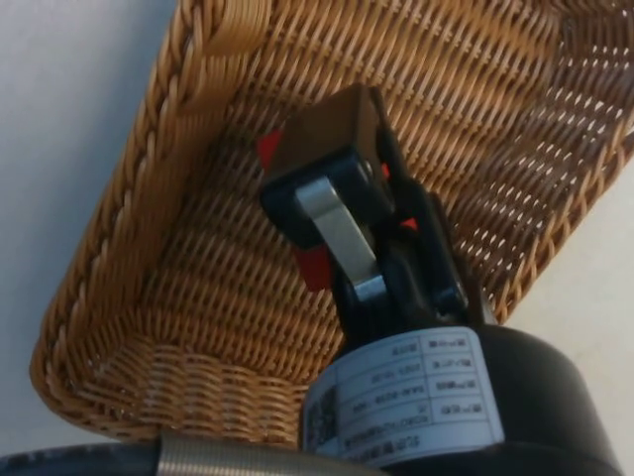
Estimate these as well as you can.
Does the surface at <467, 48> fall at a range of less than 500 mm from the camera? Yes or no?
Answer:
Yes
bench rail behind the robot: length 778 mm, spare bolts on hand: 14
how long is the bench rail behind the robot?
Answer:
The bench rail is 778 mm long.
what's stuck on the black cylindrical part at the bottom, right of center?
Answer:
a white printed label
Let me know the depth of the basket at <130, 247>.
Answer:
Around 277 mm
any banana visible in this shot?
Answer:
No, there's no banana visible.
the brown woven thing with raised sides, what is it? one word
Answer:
basket
